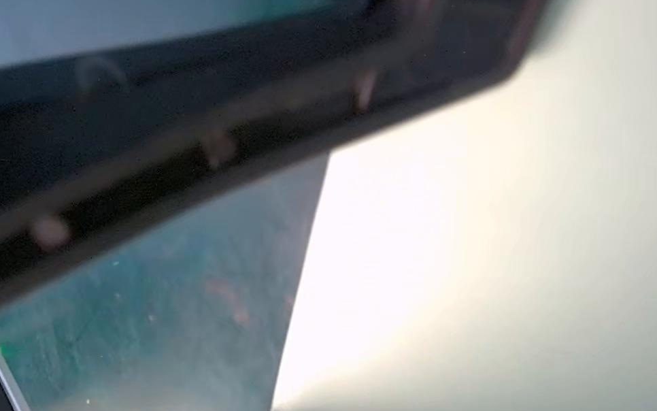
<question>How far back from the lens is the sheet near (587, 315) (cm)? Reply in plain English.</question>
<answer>The z-distance from the camera to the sheet near (587, 315) is 5.2 centimetres.</answer>
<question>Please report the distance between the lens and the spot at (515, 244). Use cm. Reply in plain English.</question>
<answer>The spot at (515, 244) has a depth from the camera of 5.4 centimetres.</answer>
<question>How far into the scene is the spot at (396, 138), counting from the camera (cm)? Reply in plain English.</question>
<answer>The depth of the spot at (396, 138) is 5.9 centimetres.</answer>
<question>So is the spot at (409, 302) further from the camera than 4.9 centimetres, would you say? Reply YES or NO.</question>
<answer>YES</answer>
